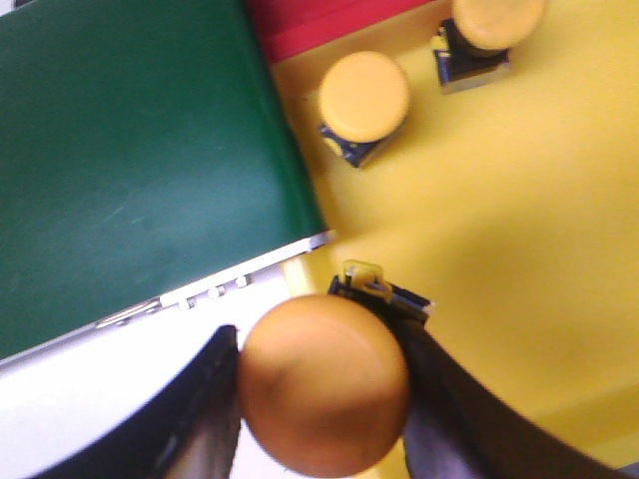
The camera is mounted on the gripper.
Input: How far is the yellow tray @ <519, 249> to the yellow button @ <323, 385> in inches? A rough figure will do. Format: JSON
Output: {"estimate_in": 8}
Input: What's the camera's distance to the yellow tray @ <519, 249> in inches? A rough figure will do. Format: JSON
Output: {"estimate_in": 11}
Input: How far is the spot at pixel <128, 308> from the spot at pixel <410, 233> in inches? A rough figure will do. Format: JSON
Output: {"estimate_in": 6}
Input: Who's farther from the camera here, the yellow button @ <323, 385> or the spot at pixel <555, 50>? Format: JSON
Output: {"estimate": "spot at pixel <555, 50>"}
